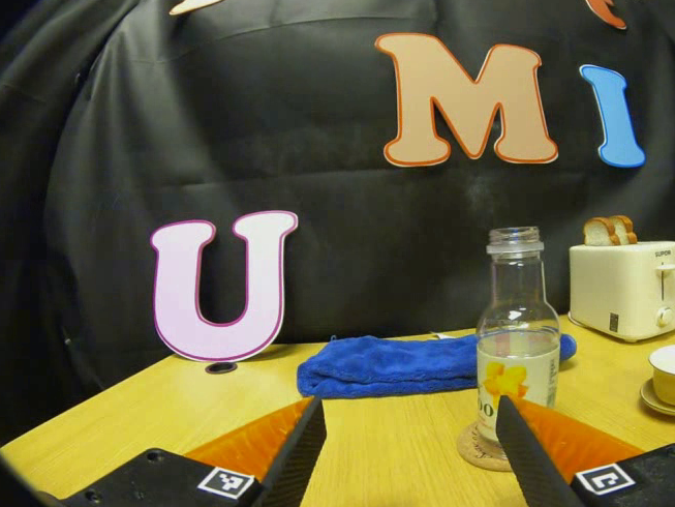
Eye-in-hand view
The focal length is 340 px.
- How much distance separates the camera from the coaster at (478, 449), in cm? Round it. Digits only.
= 20
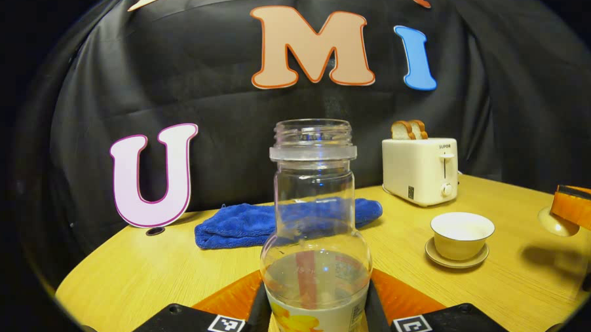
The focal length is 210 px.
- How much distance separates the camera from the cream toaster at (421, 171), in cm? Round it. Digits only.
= 44
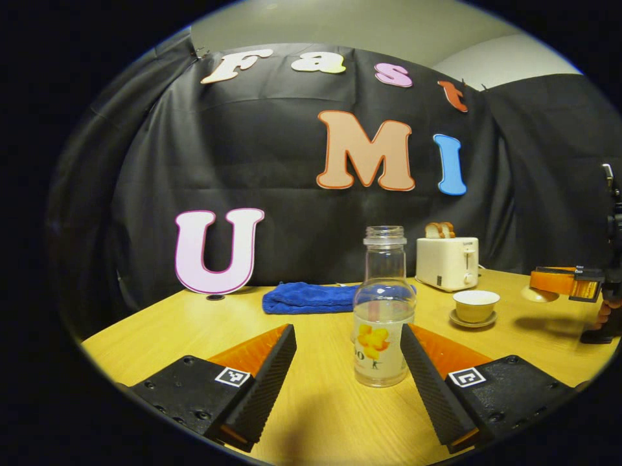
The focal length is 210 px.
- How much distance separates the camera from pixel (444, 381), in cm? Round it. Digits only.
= 5
